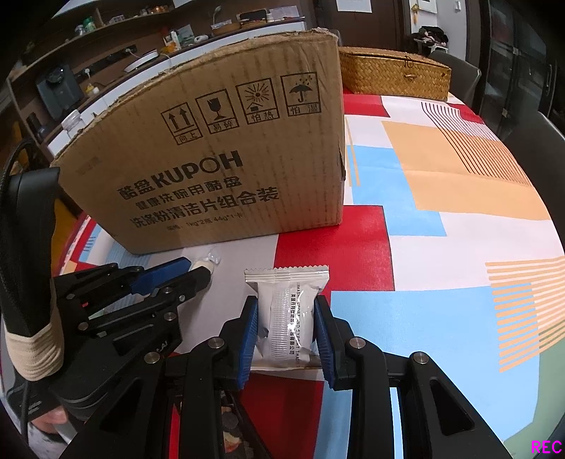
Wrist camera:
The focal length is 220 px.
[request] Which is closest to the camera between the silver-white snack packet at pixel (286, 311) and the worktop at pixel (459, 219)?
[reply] the silver-white snack packet
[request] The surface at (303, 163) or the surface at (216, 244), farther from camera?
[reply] the surface at (216, 244)
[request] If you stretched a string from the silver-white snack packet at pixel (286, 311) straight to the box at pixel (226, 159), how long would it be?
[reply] 9.2 centimeters
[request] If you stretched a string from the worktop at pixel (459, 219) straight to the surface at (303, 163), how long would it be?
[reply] 17.1 centimeters
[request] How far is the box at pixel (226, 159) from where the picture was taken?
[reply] 11.9 centimeters
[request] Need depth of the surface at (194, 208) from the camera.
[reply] 15.4 centimeters
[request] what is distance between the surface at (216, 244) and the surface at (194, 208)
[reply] 5.5 centimeters
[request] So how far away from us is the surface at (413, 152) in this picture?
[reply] 23.0 centimeters
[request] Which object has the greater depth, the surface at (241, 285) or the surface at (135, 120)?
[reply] the surface at (241, 285)
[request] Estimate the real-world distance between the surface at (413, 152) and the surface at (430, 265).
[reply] 16.4 centimeters
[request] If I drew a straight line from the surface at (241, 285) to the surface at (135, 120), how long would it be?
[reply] 14.4 centimeters
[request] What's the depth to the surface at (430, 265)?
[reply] 15.2 centimeters
